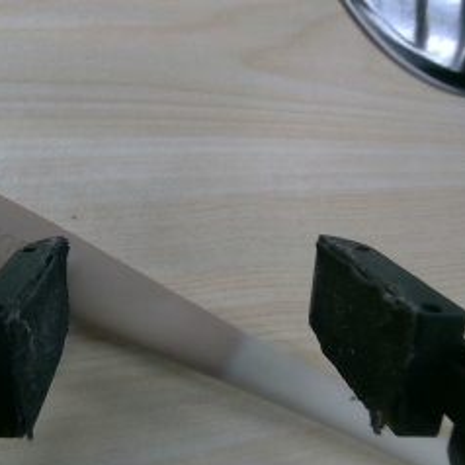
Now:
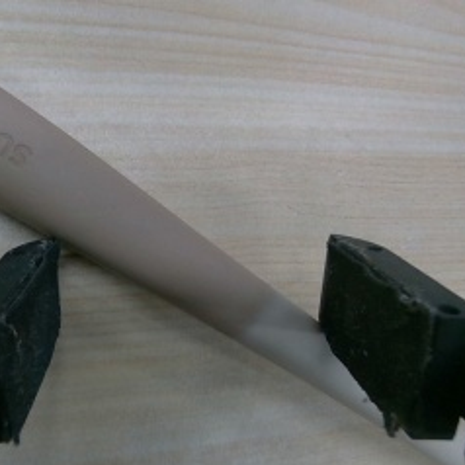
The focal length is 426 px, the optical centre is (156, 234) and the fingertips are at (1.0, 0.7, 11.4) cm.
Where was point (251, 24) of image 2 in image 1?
[219, 94]
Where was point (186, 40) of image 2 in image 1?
[169, 109]
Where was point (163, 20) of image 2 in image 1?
[149, 94]
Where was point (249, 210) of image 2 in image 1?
[230, 244]
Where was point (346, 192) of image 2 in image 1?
[308, 225]
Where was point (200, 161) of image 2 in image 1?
[187, 206]
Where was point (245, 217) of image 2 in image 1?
[227, 250]
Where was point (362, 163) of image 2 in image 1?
[319, 200]
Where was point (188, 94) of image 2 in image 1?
[174, 153]
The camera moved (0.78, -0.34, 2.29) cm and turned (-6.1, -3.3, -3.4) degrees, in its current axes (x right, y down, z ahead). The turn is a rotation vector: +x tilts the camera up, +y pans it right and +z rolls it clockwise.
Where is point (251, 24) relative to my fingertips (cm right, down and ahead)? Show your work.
Match in image 1: (219, 94)
Lens distortion: small
Corrected for the turn = (219, 94) rotated by (6.1, 3.3, 3.4) degrees = (258, 45)
Disparity in y = 45 - 24 = 21 px
Pixels from centre = 45 - 234 = -189 px
Depth = (focal length × move down - pixels from centre × move ahead) / disparity = (426 × (-0.34) - (-189) × 2.29) / 21 = (-144.84 - (-432.81)) / 21 = 287.97 / 21 = 13.7 cm
Right of the camera = (x - centre x) × depth / focal length = (251 - 156) × 13.7 / 426 = 3.1 cm
Down from the camera = (y - centre y) × depth / focal length = (24 - 234) × 13.7 / 426 = -6.8 cm
Offset = (right, down, depth) - fingertips = (3.1, -6.8, 13.7) - (1.0, 0.7, 11.4) = (2.1, -7.5, 2.3) cm
Would closing now pinch that exact spot? no
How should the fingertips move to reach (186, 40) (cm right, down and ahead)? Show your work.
Match in image 1: (169, 109)
Lens distortion: small, but the shift is too small to rely on once the turn is undone
Estimated depth ≈ 12.4 cm
Right of the camera = (x - centre x) × depth / focal length = (186 - 156) × 12.4 / 426 = 0.9 cm
Down from the camera = (y - centre y) × depth / focal length = (40 - 234) × 12.4 / 426 = -5.6 cm
Offset = (right, down, depth) - fingertips = (0.9, -5.6, 12.4) - (1.0, 0.7, 11.4) = (-0.1, -6.3, 1.0) cm
Would closing now pinch that exact spot? no
